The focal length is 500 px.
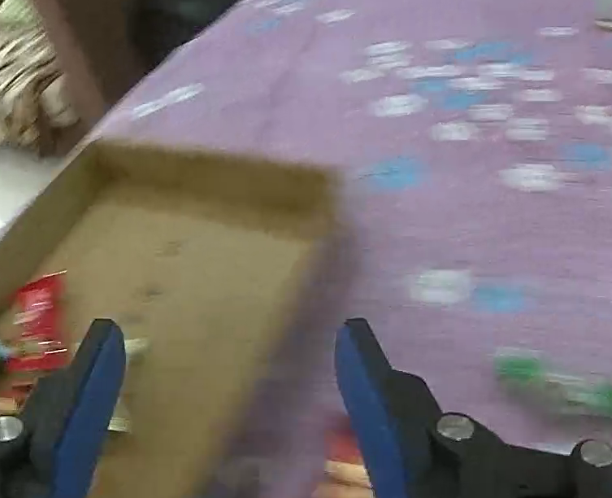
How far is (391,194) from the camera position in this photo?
296 mm

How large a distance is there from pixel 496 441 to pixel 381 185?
0.237 m

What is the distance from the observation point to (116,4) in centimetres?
122.4

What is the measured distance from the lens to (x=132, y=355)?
25.5 cm

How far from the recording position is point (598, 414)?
7.09 inches

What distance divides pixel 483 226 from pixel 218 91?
253 millimetres

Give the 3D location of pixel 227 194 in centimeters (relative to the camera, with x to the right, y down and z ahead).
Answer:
(-5.0, -3.4, 31.3)

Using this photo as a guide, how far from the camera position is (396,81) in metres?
0.362

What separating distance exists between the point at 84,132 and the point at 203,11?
1.999 feet

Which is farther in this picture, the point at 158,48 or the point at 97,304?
the point at 158,48

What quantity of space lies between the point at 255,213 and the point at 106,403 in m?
0.215

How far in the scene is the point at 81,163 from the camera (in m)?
0.340

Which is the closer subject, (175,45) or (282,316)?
(282,316)

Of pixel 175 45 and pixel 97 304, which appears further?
pixel 175 45

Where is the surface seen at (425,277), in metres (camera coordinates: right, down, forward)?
(0.062, 0.016, 0.255)

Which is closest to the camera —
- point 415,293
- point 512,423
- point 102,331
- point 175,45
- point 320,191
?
point 102,331

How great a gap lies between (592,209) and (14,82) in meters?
1.908

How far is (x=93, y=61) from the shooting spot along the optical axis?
1.246 m

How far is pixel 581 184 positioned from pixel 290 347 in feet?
0.627

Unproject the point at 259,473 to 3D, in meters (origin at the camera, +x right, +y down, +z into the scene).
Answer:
(-0.018, 0.101, 0.208)

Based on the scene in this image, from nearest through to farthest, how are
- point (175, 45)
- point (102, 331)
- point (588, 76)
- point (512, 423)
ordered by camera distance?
1. point (102, 331)
2. point (512, 423)
3. point (588, 76)
4. point (175, 45)

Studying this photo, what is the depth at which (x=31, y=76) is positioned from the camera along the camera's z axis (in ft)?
4.954

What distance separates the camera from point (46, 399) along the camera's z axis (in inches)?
3.22
